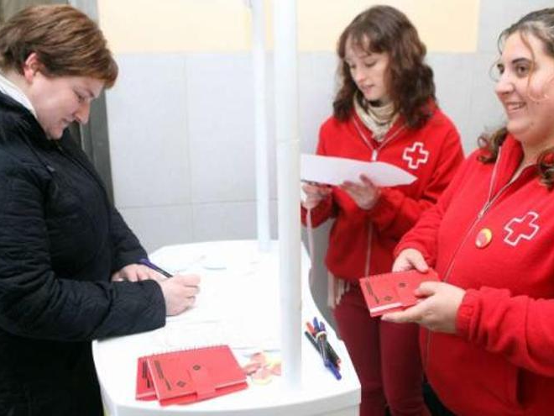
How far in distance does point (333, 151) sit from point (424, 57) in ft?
1.26

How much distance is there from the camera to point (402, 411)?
5.34ft

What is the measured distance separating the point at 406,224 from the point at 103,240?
0.81 m

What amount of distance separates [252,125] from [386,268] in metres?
0.61

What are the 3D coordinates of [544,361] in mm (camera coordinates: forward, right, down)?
(868, 427, 245)

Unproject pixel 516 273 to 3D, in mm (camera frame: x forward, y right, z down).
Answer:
(935, 411, 112)

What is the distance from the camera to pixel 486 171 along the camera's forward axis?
1148 mm

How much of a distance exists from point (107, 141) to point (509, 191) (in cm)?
117

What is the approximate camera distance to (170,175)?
176 centimetres

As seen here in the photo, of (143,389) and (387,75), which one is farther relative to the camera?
(387,75)

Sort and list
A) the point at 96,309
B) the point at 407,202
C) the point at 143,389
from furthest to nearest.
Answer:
the point at 407,202 → the point at 96,309 → the point at 143,389

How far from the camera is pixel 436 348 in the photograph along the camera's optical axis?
1118 millimetres

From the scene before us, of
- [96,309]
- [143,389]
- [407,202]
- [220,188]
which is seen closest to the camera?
[143,389]

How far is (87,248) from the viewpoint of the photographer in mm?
1028

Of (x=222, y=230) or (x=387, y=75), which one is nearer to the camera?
(x=387, y=75)

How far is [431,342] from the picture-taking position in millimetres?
1136

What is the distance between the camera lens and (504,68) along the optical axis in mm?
1024

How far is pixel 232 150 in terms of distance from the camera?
5.82 ft

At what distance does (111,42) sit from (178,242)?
2.14 feet

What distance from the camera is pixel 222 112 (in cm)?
174

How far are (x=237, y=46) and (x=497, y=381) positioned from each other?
119cm

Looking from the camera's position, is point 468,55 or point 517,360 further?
point 468,55

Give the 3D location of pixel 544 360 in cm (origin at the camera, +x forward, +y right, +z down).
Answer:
(87, 43, 24)
